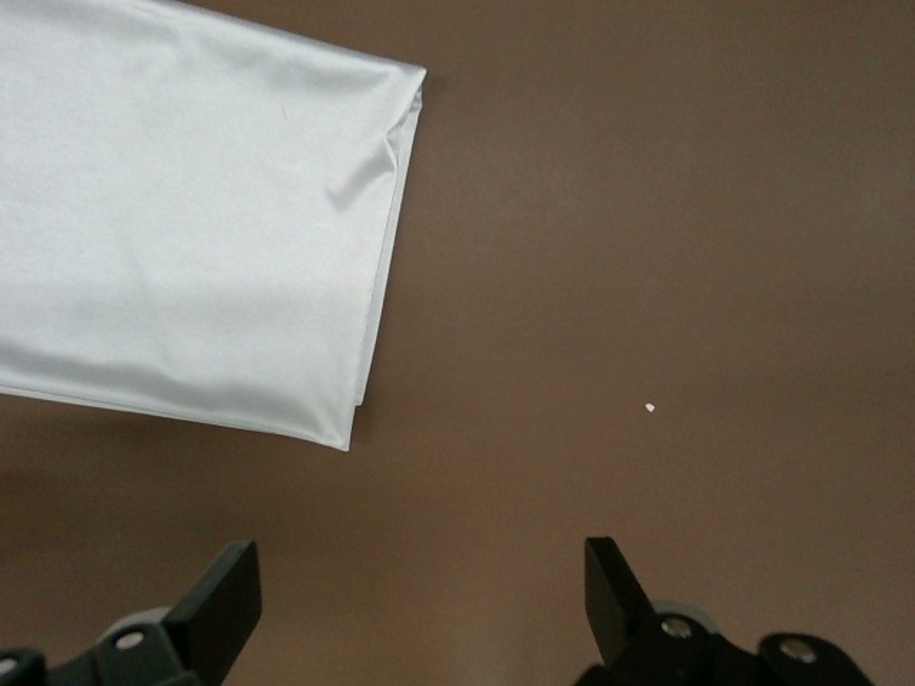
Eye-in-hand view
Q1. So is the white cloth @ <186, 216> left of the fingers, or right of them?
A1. Easy: left.

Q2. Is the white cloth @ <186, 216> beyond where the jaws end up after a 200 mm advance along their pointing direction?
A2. yes

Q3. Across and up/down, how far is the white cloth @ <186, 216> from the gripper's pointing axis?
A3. The gripper should go 223 mm left and 134 mm up.

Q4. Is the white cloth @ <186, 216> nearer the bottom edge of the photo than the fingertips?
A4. No.

